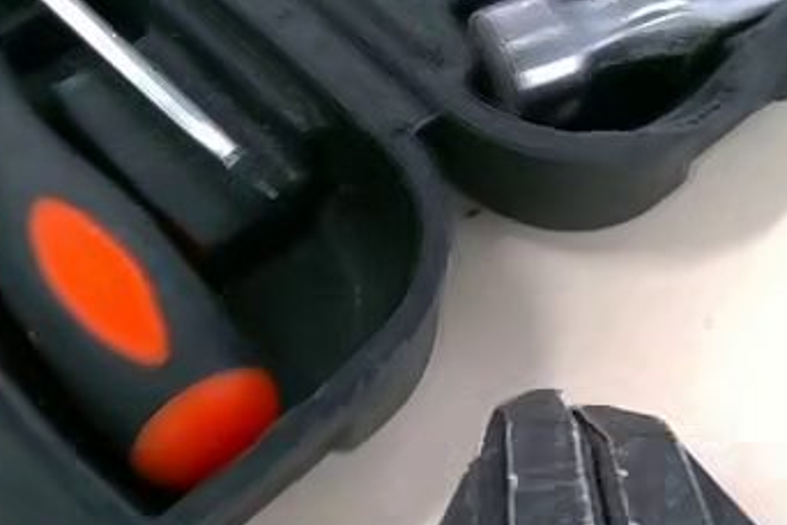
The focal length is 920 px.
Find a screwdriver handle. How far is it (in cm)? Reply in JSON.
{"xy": [136, 337], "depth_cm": 13.1}
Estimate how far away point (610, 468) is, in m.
0.08
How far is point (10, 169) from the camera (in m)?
0.14
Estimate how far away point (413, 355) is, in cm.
13.4
